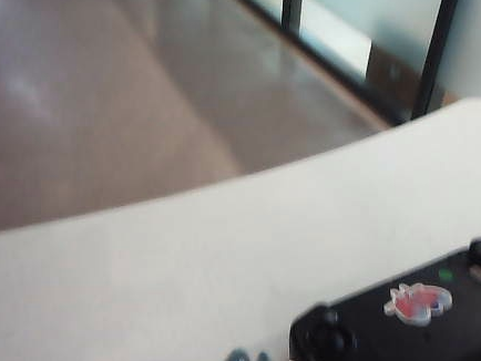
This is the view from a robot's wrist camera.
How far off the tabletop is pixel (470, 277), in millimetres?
28 millimetres.

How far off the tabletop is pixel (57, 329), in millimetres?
0 millimetres.

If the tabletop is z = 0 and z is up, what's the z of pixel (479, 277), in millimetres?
28 millimetres.

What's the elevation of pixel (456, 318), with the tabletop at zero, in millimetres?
29 millimetres.

